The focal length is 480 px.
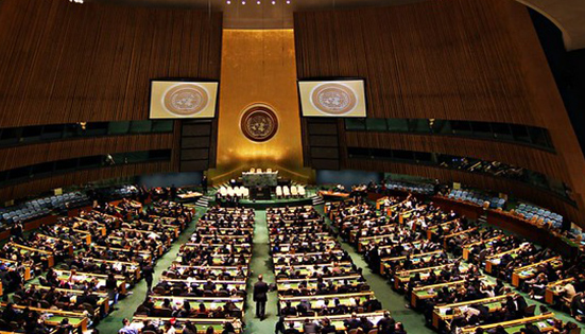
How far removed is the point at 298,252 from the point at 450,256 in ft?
19.3

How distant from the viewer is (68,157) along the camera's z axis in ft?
75.8

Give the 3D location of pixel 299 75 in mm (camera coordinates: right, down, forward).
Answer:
(384, -5043, 27085)

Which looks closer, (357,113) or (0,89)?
(0,89)

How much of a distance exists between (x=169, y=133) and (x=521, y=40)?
61.0ft

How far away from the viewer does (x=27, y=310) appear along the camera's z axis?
10709 millimetres

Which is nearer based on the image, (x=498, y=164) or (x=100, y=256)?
(x=100, y=256)

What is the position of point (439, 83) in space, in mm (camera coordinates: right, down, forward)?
(6780, -3880, 22973)

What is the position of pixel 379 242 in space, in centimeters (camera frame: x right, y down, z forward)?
(323, 282, 1815)

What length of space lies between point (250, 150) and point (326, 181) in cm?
559

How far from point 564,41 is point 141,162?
21.1 metres

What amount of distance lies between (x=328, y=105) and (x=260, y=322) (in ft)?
53.9

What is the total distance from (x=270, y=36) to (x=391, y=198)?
1316cm

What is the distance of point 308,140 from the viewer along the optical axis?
29.3 m

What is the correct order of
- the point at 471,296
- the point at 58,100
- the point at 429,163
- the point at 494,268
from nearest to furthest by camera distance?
1. the point at 471,296
2. the point at 494,268
3. the point at 58,100
4. the point at 429,163

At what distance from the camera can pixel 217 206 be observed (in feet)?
89.8

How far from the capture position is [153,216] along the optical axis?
73.5ft

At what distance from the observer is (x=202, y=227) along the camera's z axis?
66.5ft

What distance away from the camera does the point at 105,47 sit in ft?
75.3

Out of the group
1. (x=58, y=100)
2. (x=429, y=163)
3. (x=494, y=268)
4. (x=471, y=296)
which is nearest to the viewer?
(x=471, y=296)

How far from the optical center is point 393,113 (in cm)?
2584

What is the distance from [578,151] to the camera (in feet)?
49.9
